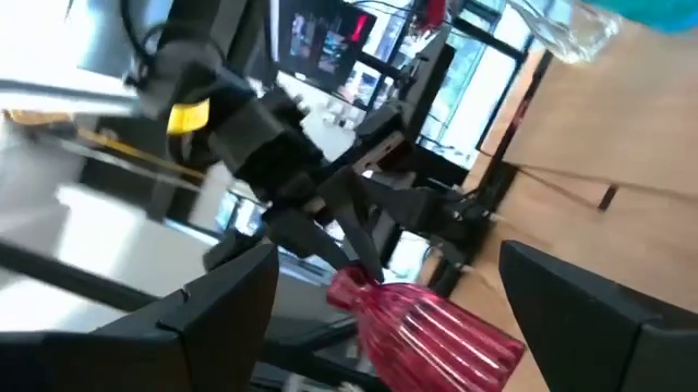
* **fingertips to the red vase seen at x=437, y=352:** 0.108 meters
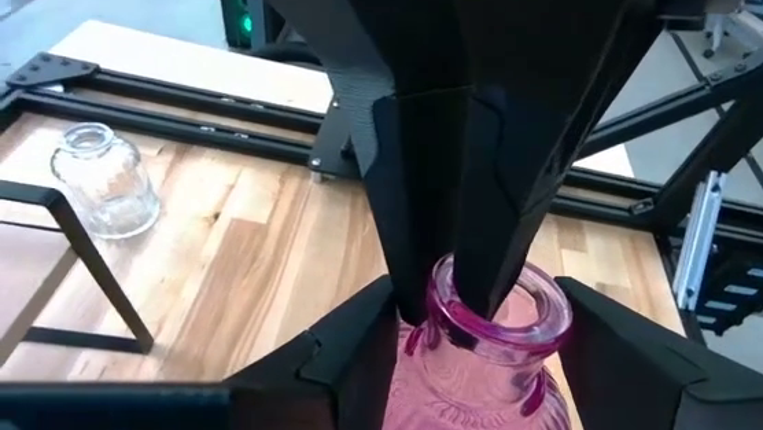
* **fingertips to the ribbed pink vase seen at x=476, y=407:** 0.026 meters
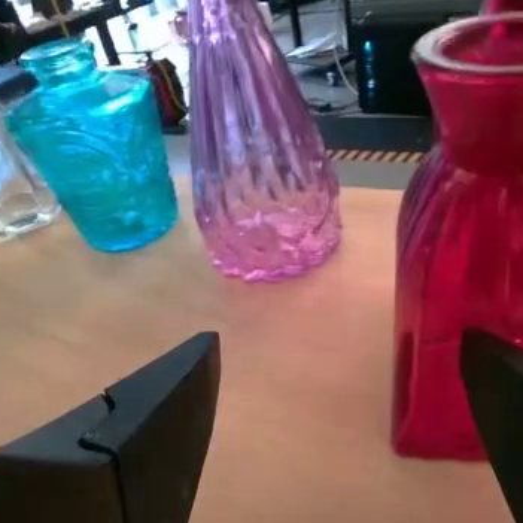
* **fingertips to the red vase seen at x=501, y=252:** 0.042 meters
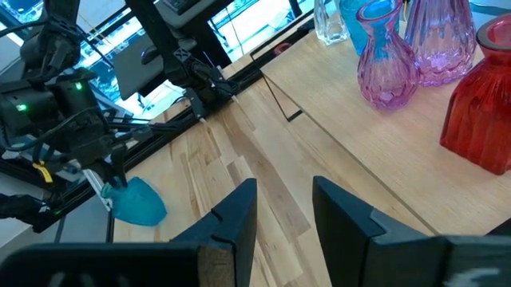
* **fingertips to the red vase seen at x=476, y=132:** 0.180 meters
